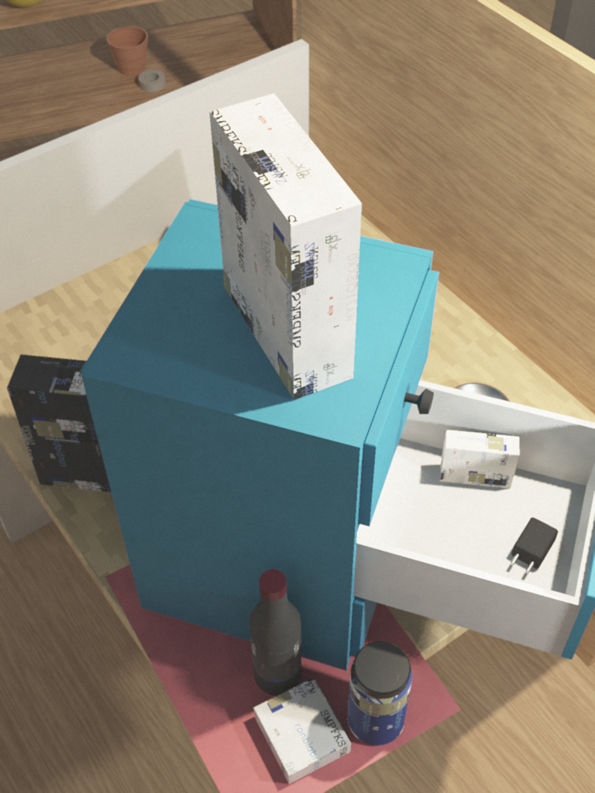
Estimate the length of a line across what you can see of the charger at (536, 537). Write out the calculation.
Real span ≈ 5.2 cm
Endpoints: (523, 561), (545, 523)
Apparent span = √((545 - 523)² + (561 - 523)²) = 44 px
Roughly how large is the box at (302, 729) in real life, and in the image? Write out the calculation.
Real span ≈ 9.6 cm
Endpoints: (283, 693), (321, 766)
Apparent span = √((321 - 283)² + (766 - 693)²) = 82 px
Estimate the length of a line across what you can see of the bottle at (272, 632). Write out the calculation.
Real span ≈ 5.8 cm
Endpoints: (250, 634), (300, 631)
Apparent span = √((300 - 250)² + (634 - 631)²) = 50 px
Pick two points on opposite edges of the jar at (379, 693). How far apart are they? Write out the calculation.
Real span ≈ 6.6 cm
Endpoints: (349, 691), (408, 695)
Apparent span = √((408 - 349)² + (695 - 691)²) = 59 px
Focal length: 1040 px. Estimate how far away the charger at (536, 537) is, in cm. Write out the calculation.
Depth = focal length × real span / apparent span = 1040 × 5.2 / 44 = 122.9 cm
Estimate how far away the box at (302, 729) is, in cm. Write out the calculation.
Depth = focal length × real span / apparent span = 1040 × 9.6 / 82 = 121.8 cm
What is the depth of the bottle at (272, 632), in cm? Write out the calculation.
Depth = focal length × real span / apparent span = 1040 × 5.8 / 50 = 120.6 cm
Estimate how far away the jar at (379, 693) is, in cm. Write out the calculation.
Depth = focal length × real span / apparent span = 1040 × 6.6 / 59 = 116.3 cm
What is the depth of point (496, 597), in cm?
110.4
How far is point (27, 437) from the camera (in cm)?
141.5
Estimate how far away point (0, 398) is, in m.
1.607
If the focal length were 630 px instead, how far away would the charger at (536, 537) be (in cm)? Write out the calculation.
Depth = focal length × real span / apparent span = 630 × 5.2 / 44 = 74.5 cm
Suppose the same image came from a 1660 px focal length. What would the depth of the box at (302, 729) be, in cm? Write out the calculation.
Depth = focal length × real span / apparent span = 1660 × 9.6 / 82 = 194.3 cm
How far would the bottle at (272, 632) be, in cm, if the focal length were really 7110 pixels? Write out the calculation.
Depth = focal length × real span / apparent span = 7110 × 5.8 / 50 = 824.8 cm
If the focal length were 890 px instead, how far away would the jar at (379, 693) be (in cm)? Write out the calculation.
Depth = focal length × real span / apparent span = 890 × 6.6 / 59 = 99.6 cm
